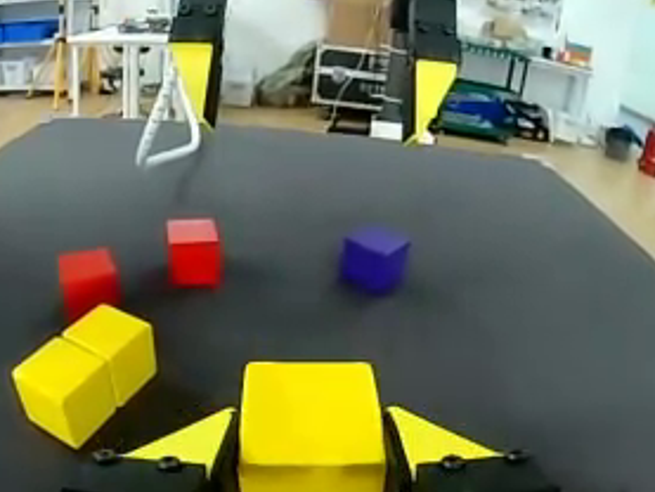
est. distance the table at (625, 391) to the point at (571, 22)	4731 mm
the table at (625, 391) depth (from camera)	242 mm
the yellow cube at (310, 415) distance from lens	103 mm
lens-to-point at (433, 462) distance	81 mm
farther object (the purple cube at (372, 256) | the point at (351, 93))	the point at (351, 93)
